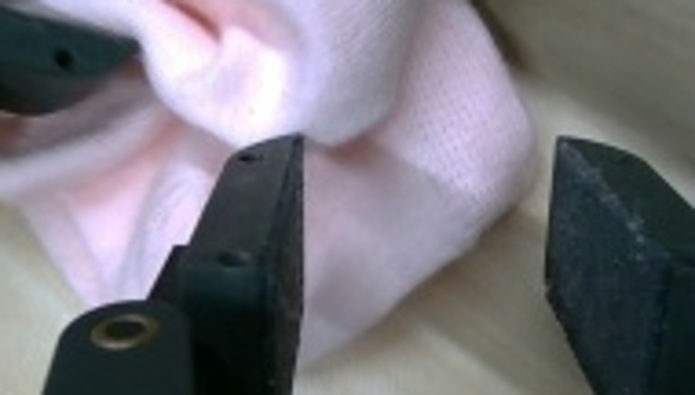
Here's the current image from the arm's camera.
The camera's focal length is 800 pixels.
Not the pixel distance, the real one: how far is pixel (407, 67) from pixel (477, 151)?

About 0.6 in

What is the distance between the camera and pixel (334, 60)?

About 3.6 in

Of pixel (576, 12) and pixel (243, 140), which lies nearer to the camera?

Pixel (243, 140)

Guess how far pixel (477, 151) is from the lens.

About 4.5 in

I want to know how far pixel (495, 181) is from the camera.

About 4.6 in

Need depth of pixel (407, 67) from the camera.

About 4.3 in

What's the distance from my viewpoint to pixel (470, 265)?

About 5.0 in

